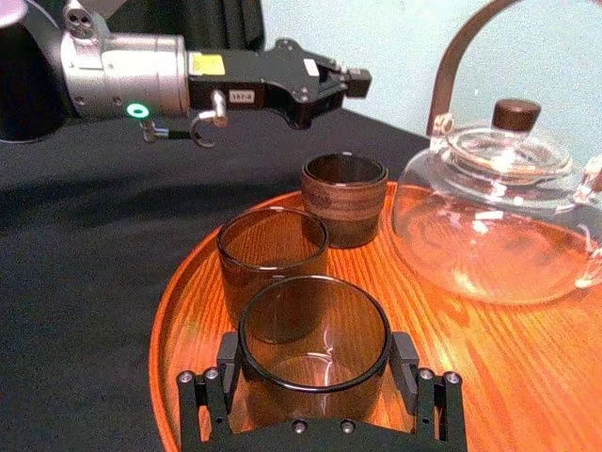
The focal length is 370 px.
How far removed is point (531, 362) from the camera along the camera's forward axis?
217 mm

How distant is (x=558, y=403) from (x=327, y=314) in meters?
0.131

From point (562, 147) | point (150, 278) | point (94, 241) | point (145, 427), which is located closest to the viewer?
point (145, 427)

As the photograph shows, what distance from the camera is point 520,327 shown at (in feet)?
0.785

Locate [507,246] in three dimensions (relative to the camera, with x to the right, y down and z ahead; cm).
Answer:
(12.9, 0.9, 23.3)

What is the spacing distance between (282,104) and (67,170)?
343mm

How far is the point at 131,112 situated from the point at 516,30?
16.72 inches

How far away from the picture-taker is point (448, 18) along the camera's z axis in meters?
0.485

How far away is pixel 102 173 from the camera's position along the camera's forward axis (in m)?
0.462

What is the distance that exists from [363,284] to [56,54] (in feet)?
0.854

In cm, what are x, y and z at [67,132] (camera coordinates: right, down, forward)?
(-39.0, -16.5, 60.7)

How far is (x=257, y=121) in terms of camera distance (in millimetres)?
638

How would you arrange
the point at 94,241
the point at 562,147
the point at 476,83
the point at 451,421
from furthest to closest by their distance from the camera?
the point at 476,83 > the point at 94,241 > the point at 562,147 > the point at 451,421

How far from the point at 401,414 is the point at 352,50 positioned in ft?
2.051

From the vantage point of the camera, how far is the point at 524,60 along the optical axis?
0.423m

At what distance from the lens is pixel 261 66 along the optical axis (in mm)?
286

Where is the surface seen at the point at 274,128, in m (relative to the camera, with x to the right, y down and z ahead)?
(-0.047, -0.169, 0.607)

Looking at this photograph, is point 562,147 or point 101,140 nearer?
point 562,147

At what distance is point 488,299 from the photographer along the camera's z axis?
0.251 metres

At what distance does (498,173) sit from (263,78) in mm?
178

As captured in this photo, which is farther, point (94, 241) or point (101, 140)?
point (101, 140)

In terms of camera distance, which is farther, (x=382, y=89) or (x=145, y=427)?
(x=382, y=89)

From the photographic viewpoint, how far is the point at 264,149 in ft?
1.726
